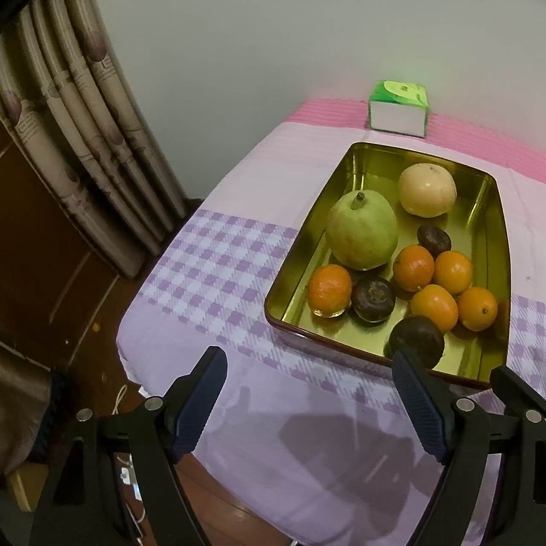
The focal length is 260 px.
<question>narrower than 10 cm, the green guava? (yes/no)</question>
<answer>yes</answer>
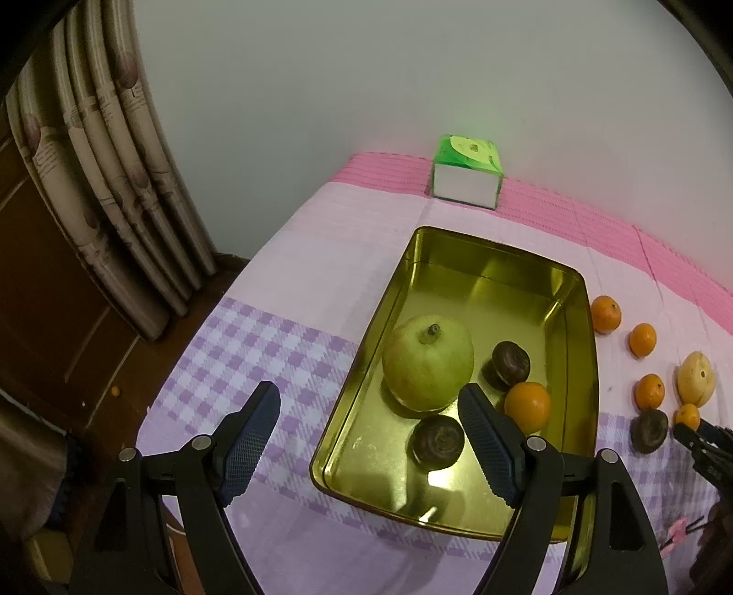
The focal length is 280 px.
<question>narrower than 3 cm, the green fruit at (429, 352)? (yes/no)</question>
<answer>no</answer>
